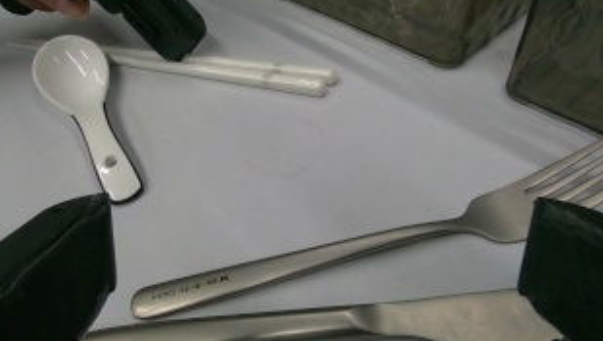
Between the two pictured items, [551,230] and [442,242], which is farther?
[442,242]

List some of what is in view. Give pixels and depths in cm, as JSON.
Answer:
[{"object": "steel fork", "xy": [348, 254], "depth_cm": 16.3}]

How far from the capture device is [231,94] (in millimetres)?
237

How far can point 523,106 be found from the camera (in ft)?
0.677

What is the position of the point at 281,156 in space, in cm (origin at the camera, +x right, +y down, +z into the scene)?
(-1.0, -0.6, 20.1)

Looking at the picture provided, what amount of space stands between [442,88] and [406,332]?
0.424ft

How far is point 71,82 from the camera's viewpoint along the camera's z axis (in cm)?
24.8

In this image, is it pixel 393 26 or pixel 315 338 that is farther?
pixel 393 26

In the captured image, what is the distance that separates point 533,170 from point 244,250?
0.406 feet

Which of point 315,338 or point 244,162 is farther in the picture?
point 244,162

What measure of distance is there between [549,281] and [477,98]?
0.144m

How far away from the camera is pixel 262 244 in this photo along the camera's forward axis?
171 mm

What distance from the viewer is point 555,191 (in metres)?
0.173

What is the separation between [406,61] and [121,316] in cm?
18.9

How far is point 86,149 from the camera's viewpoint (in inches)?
8.66

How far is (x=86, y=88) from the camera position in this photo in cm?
24.9

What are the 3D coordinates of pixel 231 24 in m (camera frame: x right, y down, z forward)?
(-0.048, -0.099, 0.285)

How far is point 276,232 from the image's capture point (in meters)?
0.174
